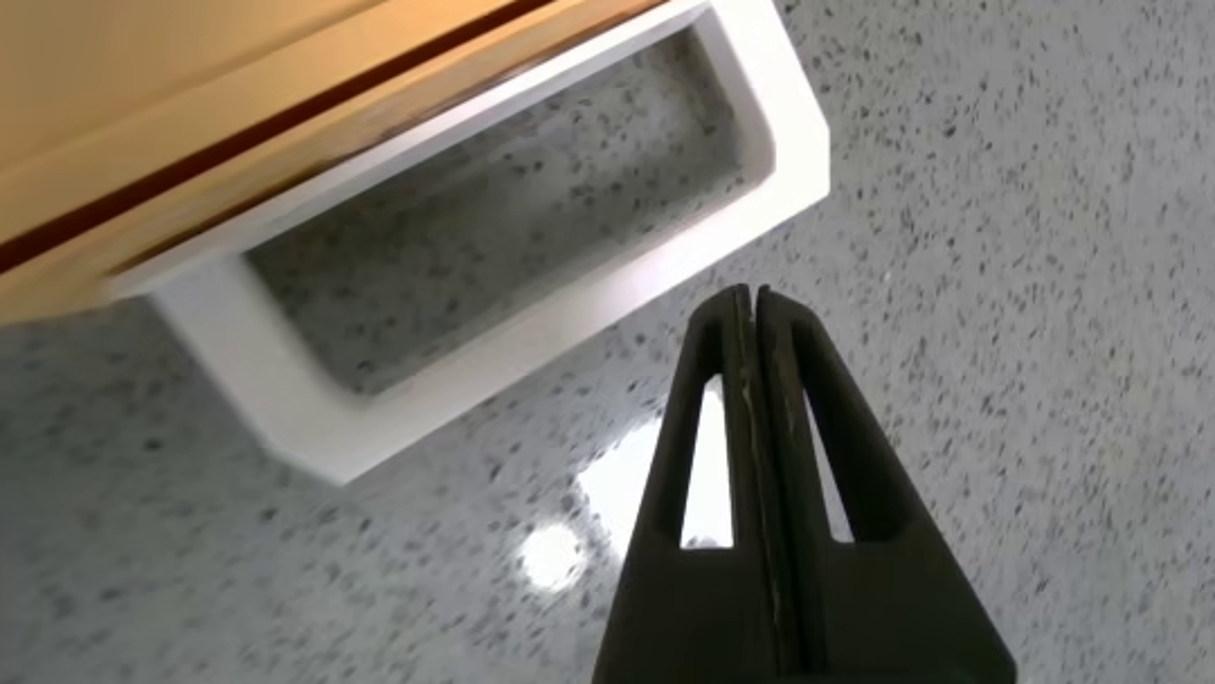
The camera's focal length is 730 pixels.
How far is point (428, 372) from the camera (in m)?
0.16
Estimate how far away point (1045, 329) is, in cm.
26.0
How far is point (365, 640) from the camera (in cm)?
19.7
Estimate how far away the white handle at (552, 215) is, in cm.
15.9
